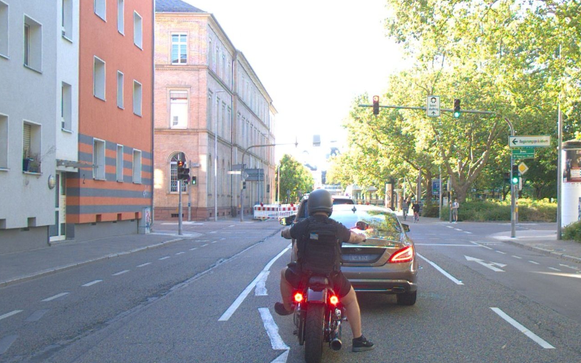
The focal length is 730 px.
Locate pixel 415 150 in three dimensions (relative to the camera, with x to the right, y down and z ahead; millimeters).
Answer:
(12275, -2913, 71501)

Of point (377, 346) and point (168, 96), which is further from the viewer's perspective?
point (168, 96)

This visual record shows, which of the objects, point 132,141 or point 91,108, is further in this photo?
point 132,141

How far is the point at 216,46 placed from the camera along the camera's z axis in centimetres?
5506

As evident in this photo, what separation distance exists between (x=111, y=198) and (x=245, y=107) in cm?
4290

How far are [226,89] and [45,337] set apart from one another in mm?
51875

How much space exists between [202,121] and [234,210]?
44.8 ft

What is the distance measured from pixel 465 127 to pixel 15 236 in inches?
1488

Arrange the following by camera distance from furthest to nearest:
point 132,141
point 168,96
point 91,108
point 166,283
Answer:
1. point 168,96
2. point 132,141
3. point 91,108
4. point 166,283

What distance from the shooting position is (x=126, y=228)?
30518 mm

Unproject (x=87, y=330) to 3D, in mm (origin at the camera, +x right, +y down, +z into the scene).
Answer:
(-2526, 1771, 9317)

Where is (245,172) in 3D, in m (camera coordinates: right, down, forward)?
(-4.06, -0.79, 67.33)

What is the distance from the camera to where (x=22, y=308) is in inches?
439

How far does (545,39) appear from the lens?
85.7 ft

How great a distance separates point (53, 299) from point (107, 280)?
2680mm

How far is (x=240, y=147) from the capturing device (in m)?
65.5

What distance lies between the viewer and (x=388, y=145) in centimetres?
7365

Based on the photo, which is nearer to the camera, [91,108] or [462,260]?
[462,260]

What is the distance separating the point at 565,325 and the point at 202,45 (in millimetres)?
44529

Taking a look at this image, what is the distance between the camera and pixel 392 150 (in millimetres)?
75237

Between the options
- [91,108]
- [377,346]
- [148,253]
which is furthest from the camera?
[91,108]

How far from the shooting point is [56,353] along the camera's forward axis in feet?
26.0

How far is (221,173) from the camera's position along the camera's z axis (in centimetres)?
5721
